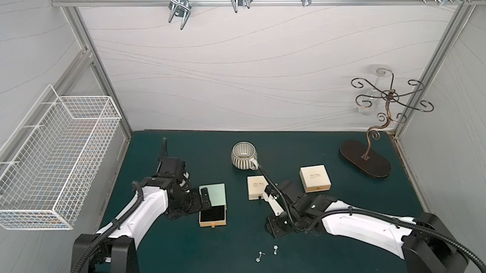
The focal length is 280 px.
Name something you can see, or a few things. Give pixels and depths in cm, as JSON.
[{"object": "large cream jewelry box", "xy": [314, 179], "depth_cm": 104.7}, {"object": "grey ribbed ceramic cup", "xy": [246, 158], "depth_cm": 105.5}, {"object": "black metal jewelry stand", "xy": [358, 154], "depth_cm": 113.6}]
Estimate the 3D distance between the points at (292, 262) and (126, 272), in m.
0.56
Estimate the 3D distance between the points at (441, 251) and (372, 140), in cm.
62.5
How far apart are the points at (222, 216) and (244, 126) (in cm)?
45.2
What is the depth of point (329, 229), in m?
0.62
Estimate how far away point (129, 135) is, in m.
1.24
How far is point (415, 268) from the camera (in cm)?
46.9
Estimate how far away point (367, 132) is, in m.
1.06
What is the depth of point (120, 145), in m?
1.21
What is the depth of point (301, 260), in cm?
88.4
